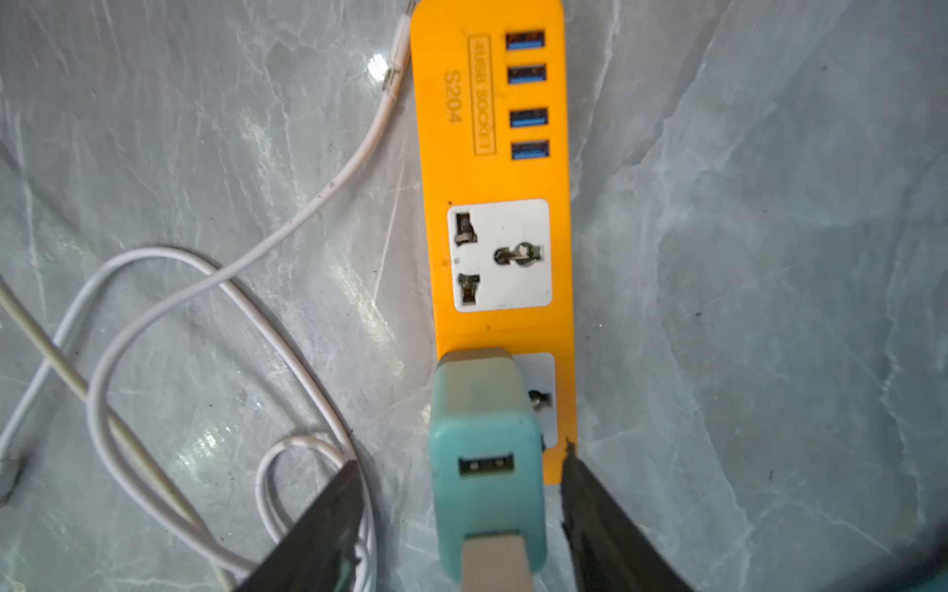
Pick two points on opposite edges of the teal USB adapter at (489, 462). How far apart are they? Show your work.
Actual size ≈ 2.5 cm
Opposite edges: (431, 468), (541, 458)
Size in the image = √((541 − 431)² + (468 − 458)²) = 110 px
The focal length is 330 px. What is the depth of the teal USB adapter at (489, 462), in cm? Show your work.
Depth = focal length × actual size / size in the image = 330 × 2.5 / 110 = 7.5 cm
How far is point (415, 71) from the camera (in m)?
0.107
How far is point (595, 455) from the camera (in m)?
0.156
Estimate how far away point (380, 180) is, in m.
0.140
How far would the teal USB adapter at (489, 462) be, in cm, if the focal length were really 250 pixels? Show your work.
Depth = focal length × actual size / size in the image = 250 × 2.5 / 110 = 5.7 cm
